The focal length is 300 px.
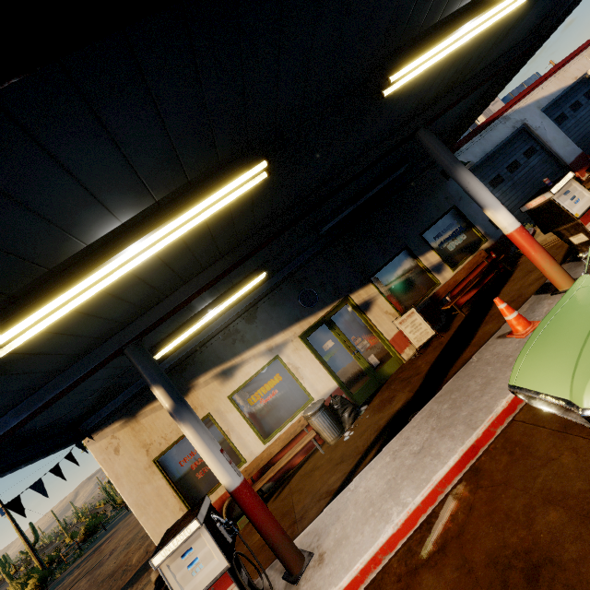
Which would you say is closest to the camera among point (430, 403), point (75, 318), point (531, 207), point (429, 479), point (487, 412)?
point (75, 318)

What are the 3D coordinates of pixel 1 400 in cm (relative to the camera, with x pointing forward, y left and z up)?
(350, 349, -125)

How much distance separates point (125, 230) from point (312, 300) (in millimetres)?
6381

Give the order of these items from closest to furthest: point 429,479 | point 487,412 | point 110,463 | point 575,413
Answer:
1. point 575,413
2. point 429,479
3. point 487,412
4. point 110,463

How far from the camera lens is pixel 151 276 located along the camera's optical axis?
11.6ft

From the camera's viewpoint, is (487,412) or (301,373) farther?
(301,373)

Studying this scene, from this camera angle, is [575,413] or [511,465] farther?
[511,465]

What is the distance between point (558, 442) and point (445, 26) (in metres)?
4.77

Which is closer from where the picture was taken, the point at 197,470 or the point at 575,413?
the point at 575,413

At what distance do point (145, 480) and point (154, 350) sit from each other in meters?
3.76

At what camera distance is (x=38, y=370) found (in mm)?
3514

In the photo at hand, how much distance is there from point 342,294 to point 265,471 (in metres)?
5.15

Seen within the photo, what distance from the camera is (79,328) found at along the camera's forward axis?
11.1ft

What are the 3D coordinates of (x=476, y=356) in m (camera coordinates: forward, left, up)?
(5.47, -3.36, -1.14)

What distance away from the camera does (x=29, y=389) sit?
3.76 metres

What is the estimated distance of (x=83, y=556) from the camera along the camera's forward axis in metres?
23.6

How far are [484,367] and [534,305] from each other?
1.75 metres

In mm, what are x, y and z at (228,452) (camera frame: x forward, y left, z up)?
(7586, 1719, -4042)

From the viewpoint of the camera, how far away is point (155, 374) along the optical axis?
427 centimetres

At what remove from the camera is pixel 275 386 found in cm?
803

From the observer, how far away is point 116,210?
230cm

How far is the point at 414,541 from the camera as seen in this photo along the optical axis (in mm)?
3365

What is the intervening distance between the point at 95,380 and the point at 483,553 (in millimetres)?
5933
